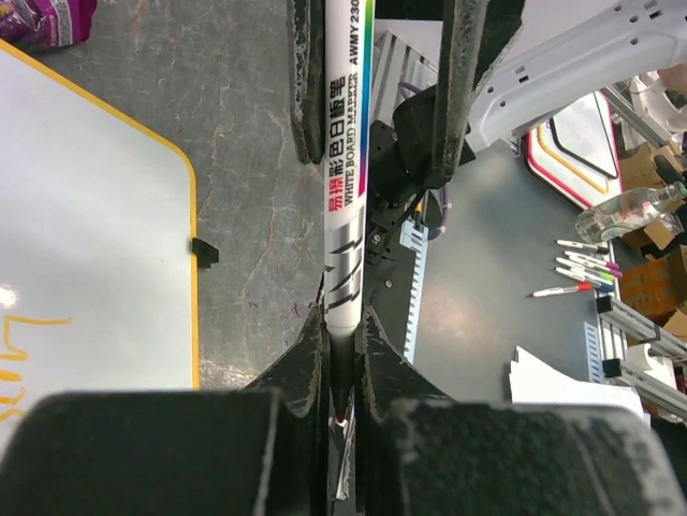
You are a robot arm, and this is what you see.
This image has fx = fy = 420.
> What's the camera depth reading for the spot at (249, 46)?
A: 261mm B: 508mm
B
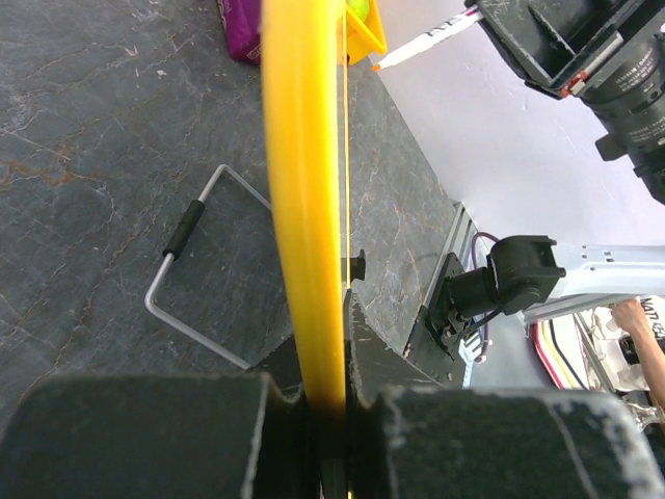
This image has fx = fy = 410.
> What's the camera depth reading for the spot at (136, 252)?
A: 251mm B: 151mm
A
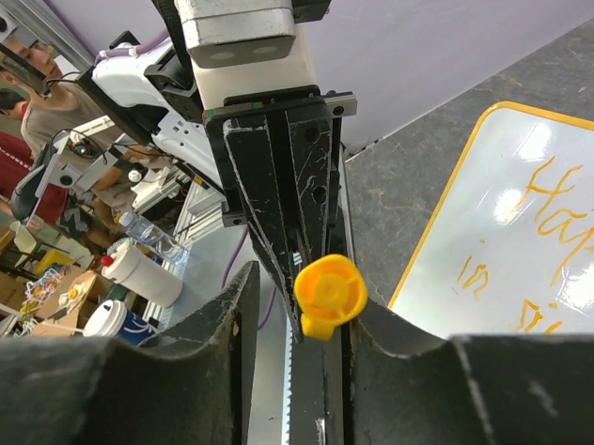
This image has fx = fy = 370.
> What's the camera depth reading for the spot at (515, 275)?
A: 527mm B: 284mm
B
